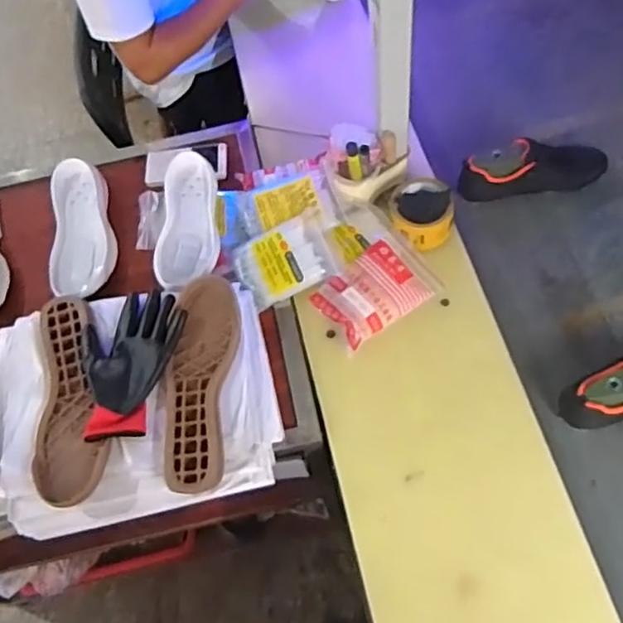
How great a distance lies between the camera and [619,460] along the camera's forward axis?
0.81 metres

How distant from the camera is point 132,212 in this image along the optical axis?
98.9cm

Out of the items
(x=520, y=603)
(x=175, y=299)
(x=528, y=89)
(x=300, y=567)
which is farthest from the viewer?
(x=300, y=567)

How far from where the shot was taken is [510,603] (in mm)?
696

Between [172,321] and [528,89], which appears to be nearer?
[172,321]

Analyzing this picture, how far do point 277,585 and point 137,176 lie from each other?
3.220 feet

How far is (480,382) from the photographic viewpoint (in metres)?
0.82

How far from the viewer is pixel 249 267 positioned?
90.6cm

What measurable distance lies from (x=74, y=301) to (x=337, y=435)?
409 millimetres

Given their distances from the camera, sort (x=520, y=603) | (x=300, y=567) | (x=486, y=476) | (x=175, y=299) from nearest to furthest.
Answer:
(x=520, y=603)
(x=486, y=476)
(x=175, y=299)
(x=300, y=567)

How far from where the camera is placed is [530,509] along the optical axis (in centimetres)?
73.2

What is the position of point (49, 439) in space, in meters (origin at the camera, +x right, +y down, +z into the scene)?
(-0.337, 0.164, 0.782)

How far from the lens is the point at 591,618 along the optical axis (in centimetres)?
66.5

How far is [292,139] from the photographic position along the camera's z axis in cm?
106.1

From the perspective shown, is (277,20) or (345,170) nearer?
(345,170)

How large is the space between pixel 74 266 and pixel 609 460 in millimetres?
819

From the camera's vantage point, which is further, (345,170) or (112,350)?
(345,170)

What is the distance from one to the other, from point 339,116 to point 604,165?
1.477 feet

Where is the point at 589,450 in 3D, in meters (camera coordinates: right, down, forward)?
(0.376, 0.188, 0.823)

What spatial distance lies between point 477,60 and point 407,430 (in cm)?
80.8

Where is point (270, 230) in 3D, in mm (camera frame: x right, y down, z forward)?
(-62, -122, 917)

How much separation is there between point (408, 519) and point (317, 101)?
0.72 m

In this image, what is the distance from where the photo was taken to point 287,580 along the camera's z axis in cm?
143.3
